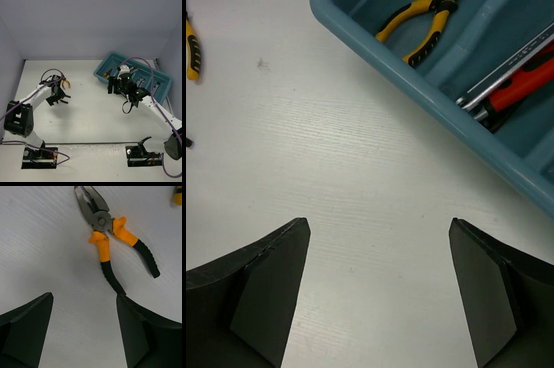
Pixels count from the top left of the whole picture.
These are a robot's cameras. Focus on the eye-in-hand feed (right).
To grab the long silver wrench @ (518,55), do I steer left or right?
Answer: Right
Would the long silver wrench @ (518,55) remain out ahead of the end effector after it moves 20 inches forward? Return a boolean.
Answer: False
